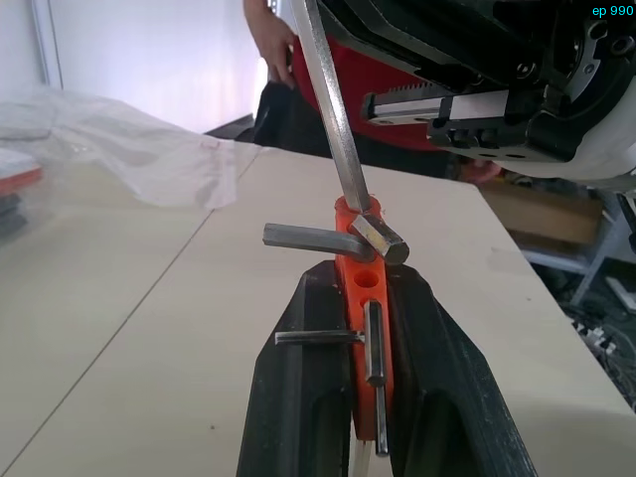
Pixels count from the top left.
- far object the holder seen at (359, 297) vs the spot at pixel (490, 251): the spot at pixel (490, 251)
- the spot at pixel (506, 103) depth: 0.104 metres
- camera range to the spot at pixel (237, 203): 0.467 metres
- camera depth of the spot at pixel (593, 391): 0.294 metres
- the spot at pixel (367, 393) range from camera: 0.063 metres
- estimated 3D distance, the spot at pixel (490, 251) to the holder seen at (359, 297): 0.447 metres
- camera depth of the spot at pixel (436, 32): 0.087 metres
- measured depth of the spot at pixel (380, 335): 0.065 metres
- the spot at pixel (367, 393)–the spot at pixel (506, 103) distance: 0.085 metres
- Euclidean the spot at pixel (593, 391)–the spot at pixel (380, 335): 0.316 metres
